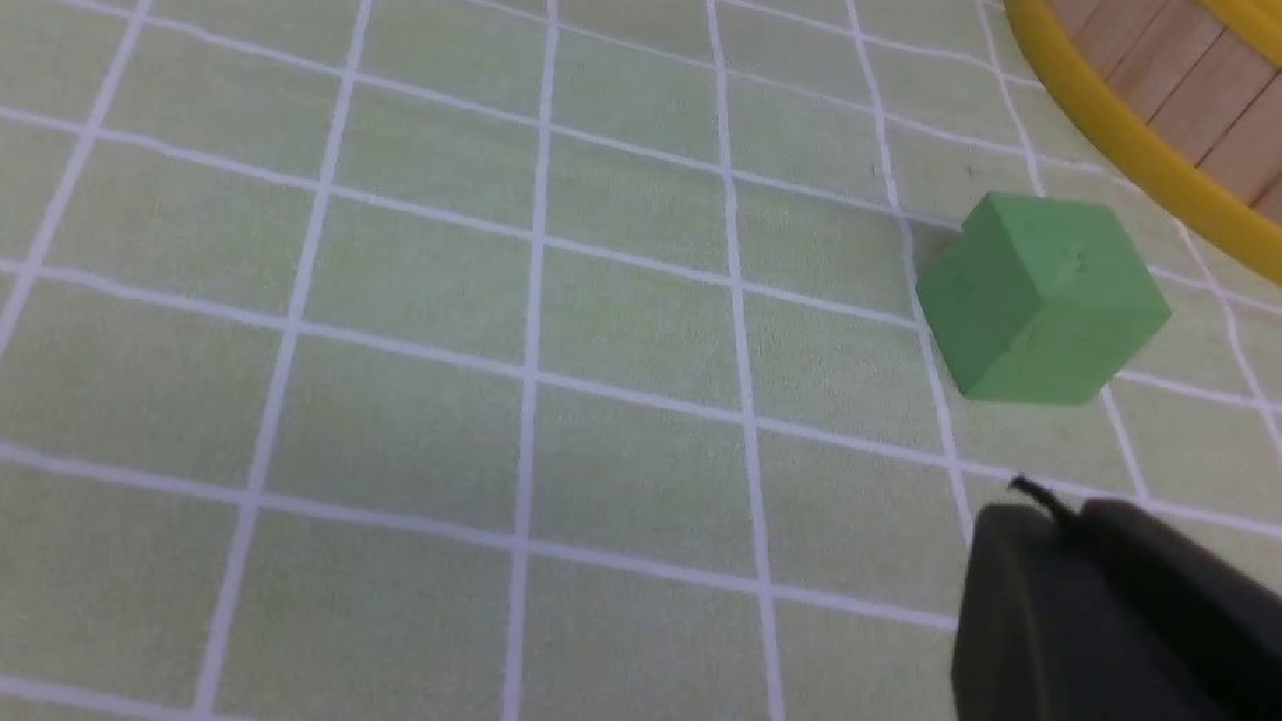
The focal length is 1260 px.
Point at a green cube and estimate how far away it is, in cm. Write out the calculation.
Location: (1041, 295)
Edges: (954, 382), (1116, 220)
Size in the image = sqrt((1116 - 954)^2 + (382 - 220)^2) = 229 px
True size: about 5.3 cm
Depth = focal length * true size / size in the image = 1260 * 5.3 / 229 = 29.2 cm
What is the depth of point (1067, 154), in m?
0.371
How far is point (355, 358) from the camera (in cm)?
24.3
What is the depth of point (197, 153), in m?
0.266
